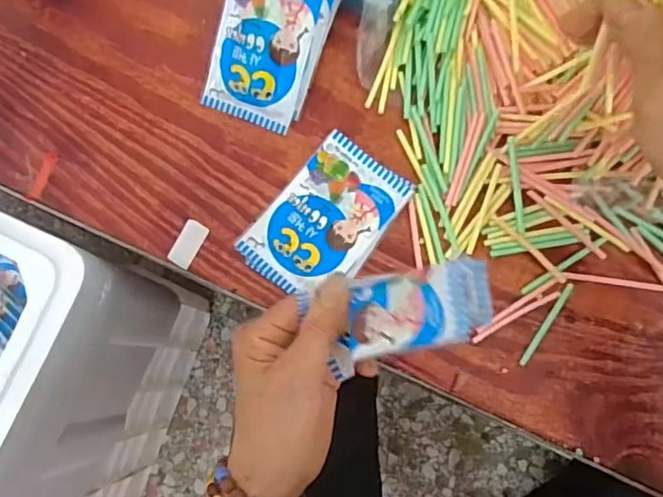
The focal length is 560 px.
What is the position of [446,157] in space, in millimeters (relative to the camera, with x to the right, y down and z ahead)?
(74, -58, 386)

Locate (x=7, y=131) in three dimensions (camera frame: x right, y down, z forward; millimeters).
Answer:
(-240, -85, 410)

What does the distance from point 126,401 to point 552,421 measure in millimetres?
395

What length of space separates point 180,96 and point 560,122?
25.5 cm

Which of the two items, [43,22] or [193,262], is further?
[43,22]

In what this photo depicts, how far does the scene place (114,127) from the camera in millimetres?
406

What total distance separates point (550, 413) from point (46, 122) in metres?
0.401

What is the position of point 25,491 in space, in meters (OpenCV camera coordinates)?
(-0.240, 0.190, 0.409)

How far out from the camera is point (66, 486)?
1.585 feet

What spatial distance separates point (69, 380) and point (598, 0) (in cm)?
40.9

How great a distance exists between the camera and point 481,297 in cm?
27.3

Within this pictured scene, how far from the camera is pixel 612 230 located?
375 millimetres

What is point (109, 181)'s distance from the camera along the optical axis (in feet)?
1.306

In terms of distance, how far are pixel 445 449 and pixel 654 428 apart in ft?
2.070

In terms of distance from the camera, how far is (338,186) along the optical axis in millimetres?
388

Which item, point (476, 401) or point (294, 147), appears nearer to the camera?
point (476, 401)

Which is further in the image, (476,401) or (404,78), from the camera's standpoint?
(404,78)

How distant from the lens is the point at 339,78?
0.405 metres

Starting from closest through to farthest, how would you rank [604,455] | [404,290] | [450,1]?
[404,290]
[604,455]
[450,1]

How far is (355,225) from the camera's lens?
38.3 cm

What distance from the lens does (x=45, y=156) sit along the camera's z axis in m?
0.405

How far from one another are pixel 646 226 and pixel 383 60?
0.656 feet

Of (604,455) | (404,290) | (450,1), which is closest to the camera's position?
(404,290)
